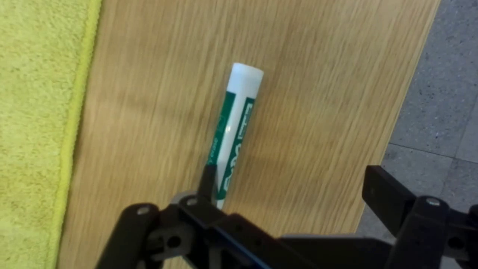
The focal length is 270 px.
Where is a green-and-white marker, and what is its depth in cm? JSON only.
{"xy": [246, 75], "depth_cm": 15.5}
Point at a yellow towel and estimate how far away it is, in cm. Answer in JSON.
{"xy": [47, 26], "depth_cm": 15.0}
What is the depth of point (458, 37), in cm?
100.5
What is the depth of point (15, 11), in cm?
14.7
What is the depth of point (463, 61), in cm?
102.7
